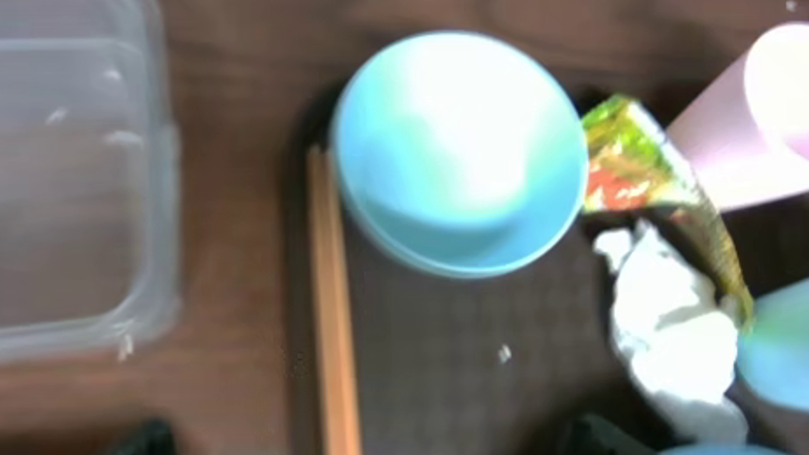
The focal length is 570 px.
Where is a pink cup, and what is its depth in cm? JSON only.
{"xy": [745, 133], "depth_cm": 25.4}
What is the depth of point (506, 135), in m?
0.293
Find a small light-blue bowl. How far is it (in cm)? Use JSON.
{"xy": [457, 132], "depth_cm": 30.7}
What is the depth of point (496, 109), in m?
0.294
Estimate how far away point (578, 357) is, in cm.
29.2
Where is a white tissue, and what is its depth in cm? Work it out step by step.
Location: (675, 333)
Opposite edges: (616, 346), (734, 323)
Span in pixels = sqrt((734 - 616)^2 + (346 - 323)^2) = 120 px
Real span ≈ 5.9 cm
Distance = focal length * real span / span in pixels = 570 * 5.9 / 120 = 28.0 cm
